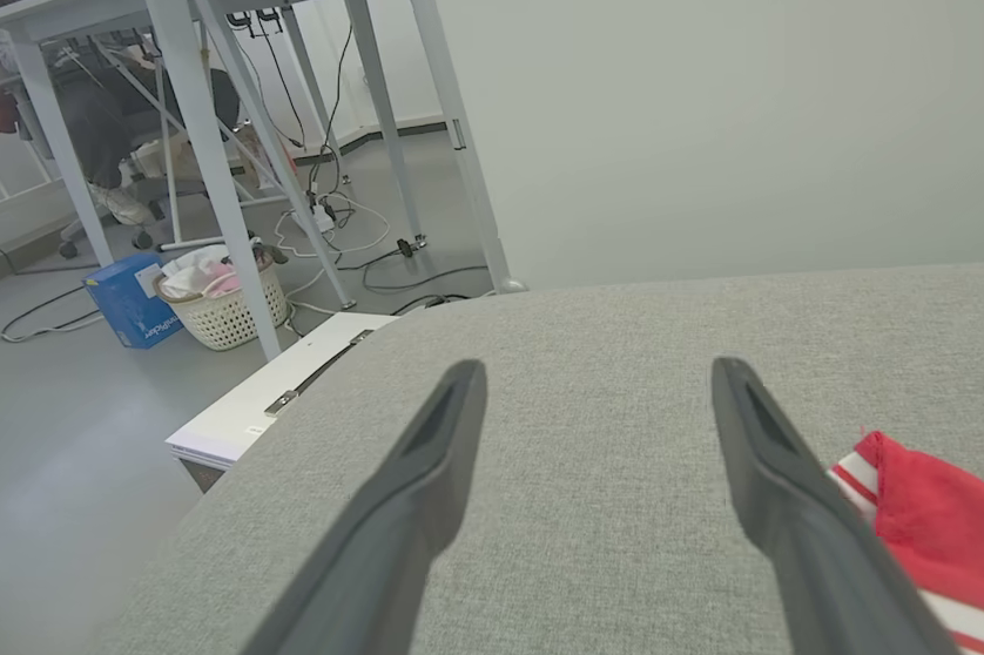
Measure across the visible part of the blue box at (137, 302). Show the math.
True span ≈ 21.2 cm
Endpoints: (117, 262), (157, 342)
Span in pixels = √((157 - 117)² + (342 - 262)²) = 89 px
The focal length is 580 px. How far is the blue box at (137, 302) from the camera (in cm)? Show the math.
Distance from the camera = focal length × true span / span in pixels = 580 × 21.2 / 89 = 138.2 cm
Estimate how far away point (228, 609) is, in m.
0.262
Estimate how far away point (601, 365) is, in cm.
35.6
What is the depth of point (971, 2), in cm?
46.8
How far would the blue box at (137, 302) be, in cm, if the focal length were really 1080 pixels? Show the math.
Distance from the camera = focal length × true span / span in pixels = 1080 × 21.2 / 89 = 257.3 cm
